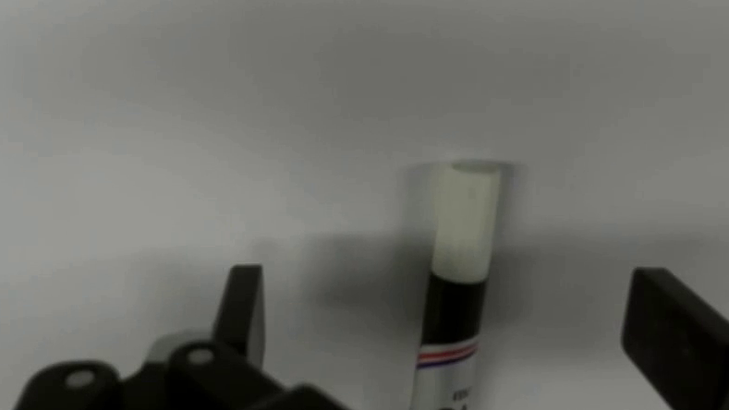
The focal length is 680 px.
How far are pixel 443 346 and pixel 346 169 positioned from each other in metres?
0.05

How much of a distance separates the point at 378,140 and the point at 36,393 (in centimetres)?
10.1

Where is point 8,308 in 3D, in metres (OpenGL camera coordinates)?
(-0.098, -0.029, -0.181)

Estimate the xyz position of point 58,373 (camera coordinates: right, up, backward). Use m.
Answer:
(-0.048, -0.027, -0.104)

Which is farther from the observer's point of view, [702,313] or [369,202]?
[369,202]

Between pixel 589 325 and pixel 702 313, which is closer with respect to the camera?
pixel 702 313

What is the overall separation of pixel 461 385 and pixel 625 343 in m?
0.04

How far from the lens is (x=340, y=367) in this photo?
0.19 metres

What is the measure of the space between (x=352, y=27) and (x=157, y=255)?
0.258 feet

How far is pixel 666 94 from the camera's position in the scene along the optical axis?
6.86 inches

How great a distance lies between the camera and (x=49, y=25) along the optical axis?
0.521 ft

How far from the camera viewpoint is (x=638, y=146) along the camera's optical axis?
0.18 metres

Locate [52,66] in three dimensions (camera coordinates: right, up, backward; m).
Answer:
(-0.076, 0.034, -0.162)

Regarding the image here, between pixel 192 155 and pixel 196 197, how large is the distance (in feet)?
0.04

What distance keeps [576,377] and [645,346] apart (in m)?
0.05

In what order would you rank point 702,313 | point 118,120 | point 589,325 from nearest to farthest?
point 702,313 < point 118,120 < point 589,325

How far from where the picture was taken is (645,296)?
15.5 centimetres

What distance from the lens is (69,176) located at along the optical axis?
0.560 feet

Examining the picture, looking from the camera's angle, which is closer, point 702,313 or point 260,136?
point 702,313

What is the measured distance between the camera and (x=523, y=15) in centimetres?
16.6

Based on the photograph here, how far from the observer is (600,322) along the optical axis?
7.62 inches

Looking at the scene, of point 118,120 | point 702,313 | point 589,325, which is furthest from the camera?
point 589,325

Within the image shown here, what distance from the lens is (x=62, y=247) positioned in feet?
0.58
